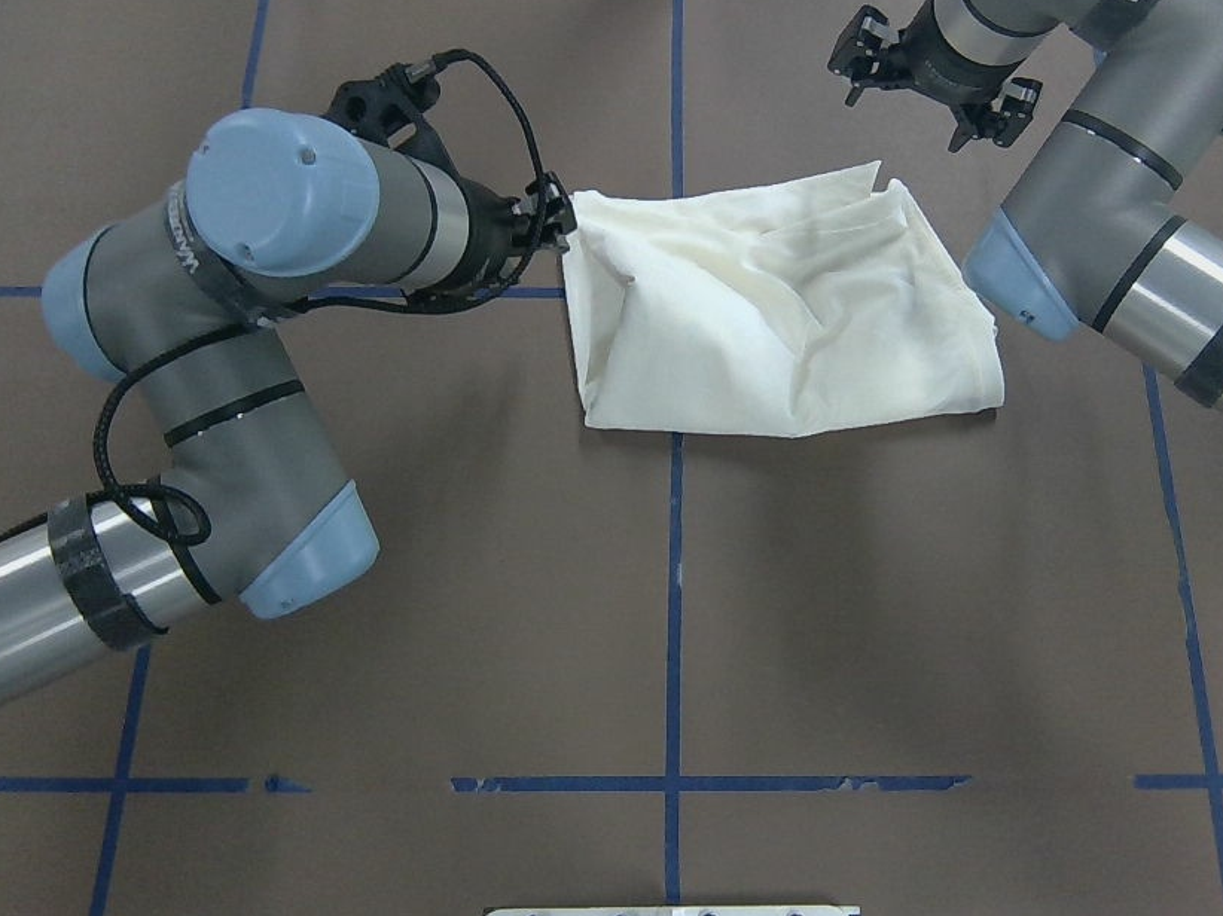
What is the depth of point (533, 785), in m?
0.757
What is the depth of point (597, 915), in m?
0.714
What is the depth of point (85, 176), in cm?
93.5
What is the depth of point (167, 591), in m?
0.525
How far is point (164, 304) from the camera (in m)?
0.522
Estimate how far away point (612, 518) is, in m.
0.828
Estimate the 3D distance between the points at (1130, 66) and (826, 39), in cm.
49.2
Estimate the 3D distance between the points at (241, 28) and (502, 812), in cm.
75.9
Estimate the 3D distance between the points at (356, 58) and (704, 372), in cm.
48.1
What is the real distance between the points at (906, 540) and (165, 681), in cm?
57.5
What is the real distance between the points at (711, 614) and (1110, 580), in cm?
31.5
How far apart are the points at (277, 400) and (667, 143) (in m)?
0.509
